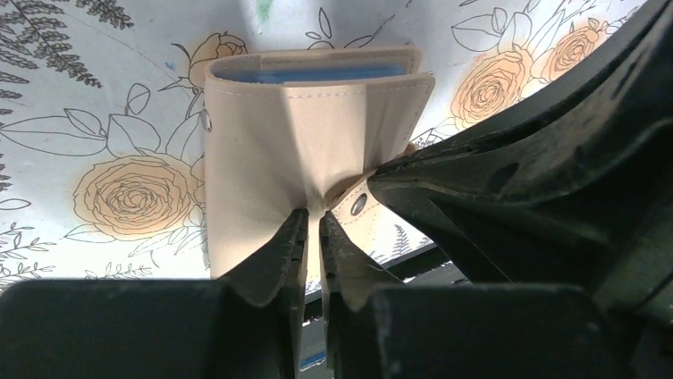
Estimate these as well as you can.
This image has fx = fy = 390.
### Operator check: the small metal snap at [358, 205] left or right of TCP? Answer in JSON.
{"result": "right"}

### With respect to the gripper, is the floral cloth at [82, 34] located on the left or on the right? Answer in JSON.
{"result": "left"}

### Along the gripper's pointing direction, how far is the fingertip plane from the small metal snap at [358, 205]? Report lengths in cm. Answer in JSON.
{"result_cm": 1}

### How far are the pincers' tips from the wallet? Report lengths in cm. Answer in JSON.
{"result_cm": 5}

